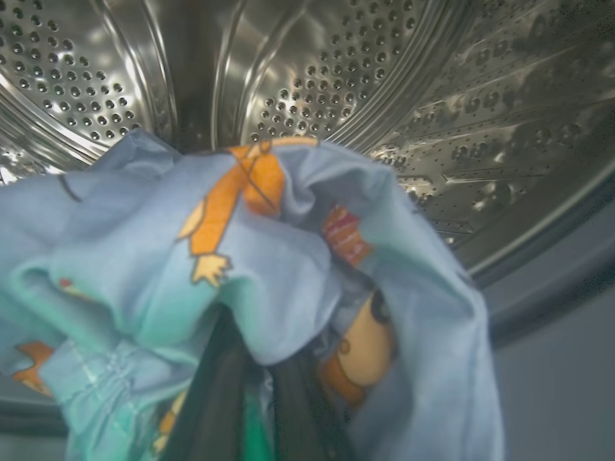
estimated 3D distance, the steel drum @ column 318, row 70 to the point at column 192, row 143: 16.3 cm.
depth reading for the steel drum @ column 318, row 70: 35.2 cm.
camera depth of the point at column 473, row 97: 30.0 cm.
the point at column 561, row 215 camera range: 12.5 cm.
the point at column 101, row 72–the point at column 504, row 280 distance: 37.7 cm.
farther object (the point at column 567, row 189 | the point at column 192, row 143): The point at column 192, row 143.
